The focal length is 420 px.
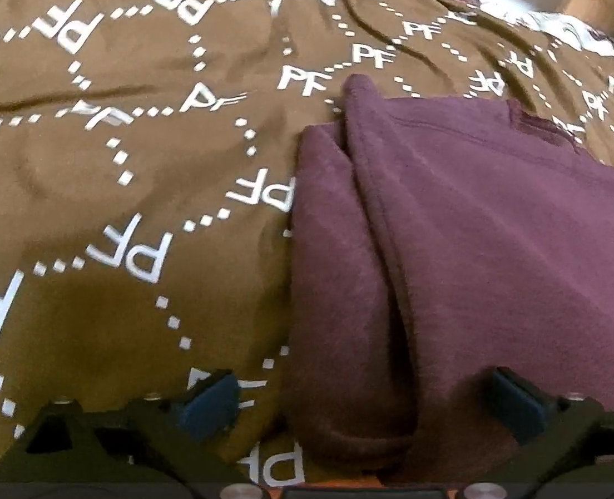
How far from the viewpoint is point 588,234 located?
0.22 metres

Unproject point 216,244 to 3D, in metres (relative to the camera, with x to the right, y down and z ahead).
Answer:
(-0.041, -0.002, 0.184)

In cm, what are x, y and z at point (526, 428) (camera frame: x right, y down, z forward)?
(6.4, 5.3, 10.2)

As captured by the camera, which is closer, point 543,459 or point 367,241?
point 543,459

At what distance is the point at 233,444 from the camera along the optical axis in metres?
0.14

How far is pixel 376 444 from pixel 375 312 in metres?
0.05

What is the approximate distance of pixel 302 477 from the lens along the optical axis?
0.439 ft

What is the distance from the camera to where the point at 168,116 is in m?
0.20

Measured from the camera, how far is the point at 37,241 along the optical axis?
127mm

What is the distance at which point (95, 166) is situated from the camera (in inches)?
6.04

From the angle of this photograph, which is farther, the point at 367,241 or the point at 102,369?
the point at 367,241

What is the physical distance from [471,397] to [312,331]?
0.202ft

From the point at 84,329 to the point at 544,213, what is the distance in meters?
0.24

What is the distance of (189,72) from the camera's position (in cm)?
21.6

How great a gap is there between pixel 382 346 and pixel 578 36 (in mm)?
518

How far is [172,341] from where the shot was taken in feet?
0.50

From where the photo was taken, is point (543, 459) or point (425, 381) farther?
point (425, 381)

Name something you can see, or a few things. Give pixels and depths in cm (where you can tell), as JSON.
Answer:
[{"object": "brown patterned bedspread", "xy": [80, 124], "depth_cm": 15.8}, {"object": "maroon shirt", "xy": [538, 246]}]
